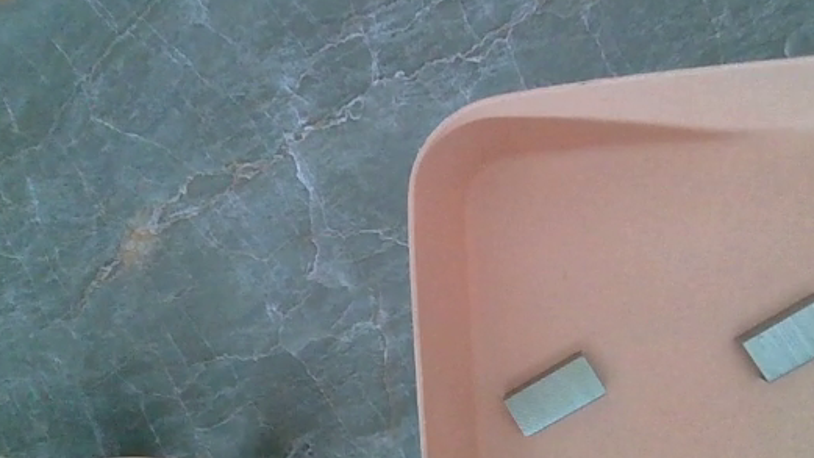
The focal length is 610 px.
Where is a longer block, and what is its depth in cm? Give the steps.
Position in the image: (799, 335)
Edge pixels: (783, 312), (810, 360)
Apparent size = √((810 - 783)² + (360 - 312)²) = 55 px
Real size ≈ 1.3 cm
Depth = focal length · real size / apparent size = 610 · 1.3 / 55 = 14.4 cm
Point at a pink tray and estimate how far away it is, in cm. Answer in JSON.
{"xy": [625, 219], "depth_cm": 16.5}
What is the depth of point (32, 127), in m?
0.206
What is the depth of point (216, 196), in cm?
19.3
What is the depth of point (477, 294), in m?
0.175
